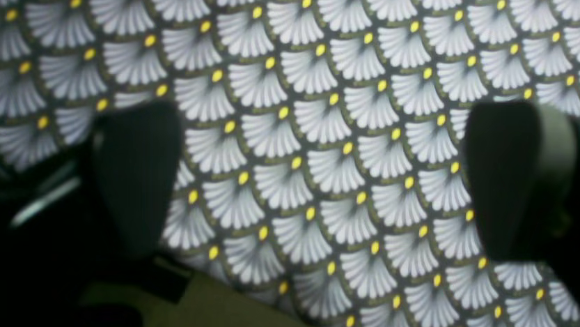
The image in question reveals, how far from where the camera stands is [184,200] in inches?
7.74

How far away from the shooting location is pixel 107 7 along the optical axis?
0.660 feet

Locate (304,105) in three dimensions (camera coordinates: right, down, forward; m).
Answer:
(0.008, -0.031, 0.204)

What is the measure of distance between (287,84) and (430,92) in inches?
3.16

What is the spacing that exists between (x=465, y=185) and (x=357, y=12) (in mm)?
115

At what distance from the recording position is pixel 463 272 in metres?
0.20

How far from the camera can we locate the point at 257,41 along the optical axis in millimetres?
204

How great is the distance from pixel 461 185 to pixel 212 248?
13.8cm

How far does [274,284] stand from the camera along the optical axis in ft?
0.65

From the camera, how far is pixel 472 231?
203 mm

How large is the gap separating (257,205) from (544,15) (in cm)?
20.2

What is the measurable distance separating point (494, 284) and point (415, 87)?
0.12 m

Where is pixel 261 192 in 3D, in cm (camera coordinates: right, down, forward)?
(-1.4, 1.5, 20.0)

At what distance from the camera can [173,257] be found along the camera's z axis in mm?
196

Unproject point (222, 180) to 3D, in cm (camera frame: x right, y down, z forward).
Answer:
(-3.4, 0.9, 19.9)

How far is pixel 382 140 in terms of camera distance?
0.20 metres

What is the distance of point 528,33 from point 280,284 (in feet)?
0.66

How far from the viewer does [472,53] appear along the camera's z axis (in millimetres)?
208
